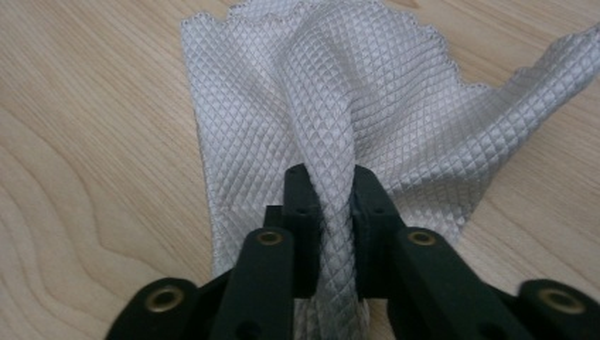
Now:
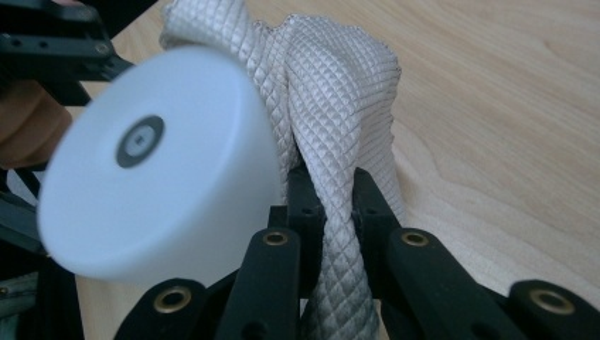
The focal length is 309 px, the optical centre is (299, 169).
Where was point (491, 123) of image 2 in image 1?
[173, 151]
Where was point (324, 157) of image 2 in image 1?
moved
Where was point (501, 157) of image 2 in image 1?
[178, 207]
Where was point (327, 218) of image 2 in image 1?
moved
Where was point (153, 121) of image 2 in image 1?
moved
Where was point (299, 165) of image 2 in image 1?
moved
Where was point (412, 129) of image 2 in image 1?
[72, 164]
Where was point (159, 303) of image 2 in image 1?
on the gripper
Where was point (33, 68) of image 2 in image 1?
out of view
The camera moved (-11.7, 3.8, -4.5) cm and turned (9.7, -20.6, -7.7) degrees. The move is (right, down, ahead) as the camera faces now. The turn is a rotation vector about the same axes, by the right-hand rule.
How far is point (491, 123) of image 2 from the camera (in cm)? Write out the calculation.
Same point in image 1: (173, 151)
Lens distortion: small
With the camera's turn undone = (173, 151) rotated by (-9.7, 20.6, 7.7) degrees = (290, 195)
Parallax in x = 290 - 491 = -201 px
Pixels from centre = 290 - 299 = -9 px
Depth = (focal length * move right - pixels from centre * move ahead) / parallax = (309 * (-11.7) - (-9) * (-4.5)) / (-201) = (-3615.3 - 40.5) / (-201) = -3655.8 / (-201) = 18.2 cm
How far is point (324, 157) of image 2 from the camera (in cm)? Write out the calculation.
Same point in image 1: it moved, so can't triangulate
Estimated depth ~ 8.6 cm
